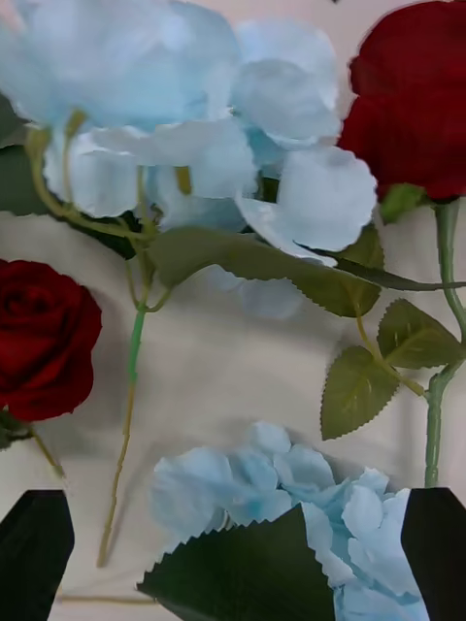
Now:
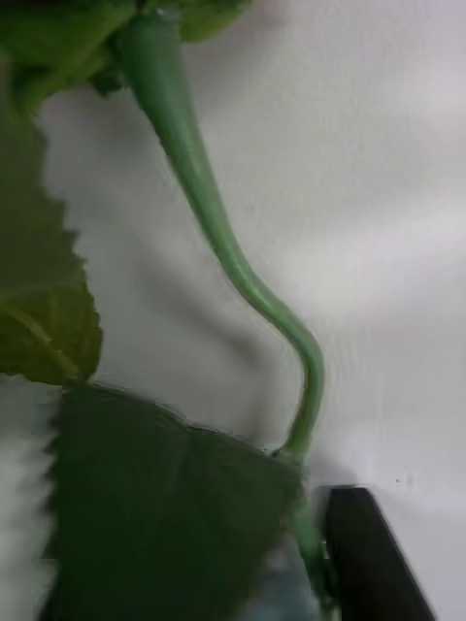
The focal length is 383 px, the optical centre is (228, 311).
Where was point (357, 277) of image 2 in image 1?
out of view
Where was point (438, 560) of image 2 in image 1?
out of view
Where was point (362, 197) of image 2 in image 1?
out of view
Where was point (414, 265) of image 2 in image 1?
out of view
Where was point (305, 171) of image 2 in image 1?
out of view
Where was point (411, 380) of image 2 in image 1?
out of view
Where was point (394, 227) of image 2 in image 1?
out of view
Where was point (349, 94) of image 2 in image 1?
out of view
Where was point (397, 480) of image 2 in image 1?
out of view
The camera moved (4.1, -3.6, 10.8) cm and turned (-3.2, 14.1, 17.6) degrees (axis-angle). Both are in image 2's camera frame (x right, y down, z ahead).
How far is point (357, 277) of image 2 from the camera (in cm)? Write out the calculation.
Same point in image 1: out of view, so can't triangulate
Estimated depth ≈ 8.0 cm
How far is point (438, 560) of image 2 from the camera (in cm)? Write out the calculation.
Same point in image 1: out of view, so can't triangulate
Estimated depth ≈ 9.7 cm
